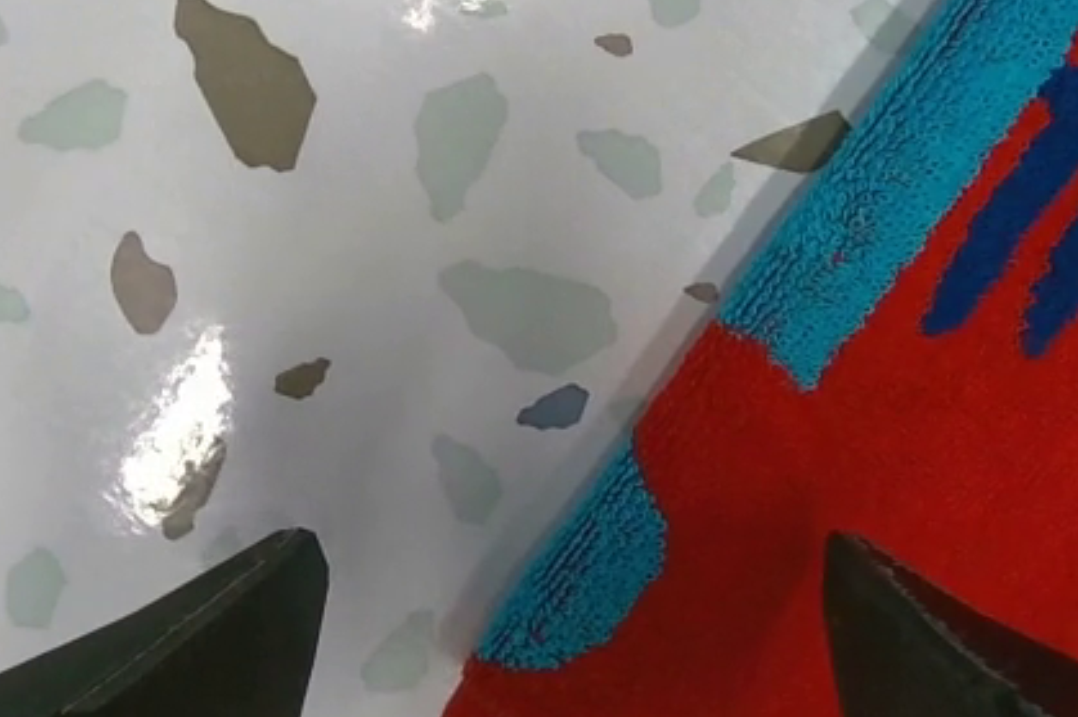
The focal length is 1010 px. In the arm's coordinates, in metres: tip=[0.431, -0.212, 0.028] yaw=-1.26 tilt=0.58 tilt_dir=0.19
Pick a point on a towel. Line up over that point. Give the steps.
Towel: pixel (1020, 427)
Going straight down, the gripper lands at: (566, 535)
Gap right in the image ≈ 0.073 m
Gap up in the image ≈ 0.014 m
Image right, in the arm's axes = (cos(yaw), sin(yaw)) = (cos(-1.26), sin(-1.26)) = (0.306, -0.952)
Image up, in the arm's axes = (-sin(yaw), cos(yaw)) = (0.952, 0.306)
Move = gap right × image right + gap up × image up = 0.073 × (0.306, -0.952) + 0.014 × (0.952, 0.306) = (0.036, -0.065) m
New position = tip + move = (0.431, -0.212) + (0.036, -0.065) = (0.467, -0.277) m
Distance to move = √(0.036² + (-0.065)²) = 0.074 m
Lined up already (within 0.02 m)? 0.074 ≥ 0.02, so no
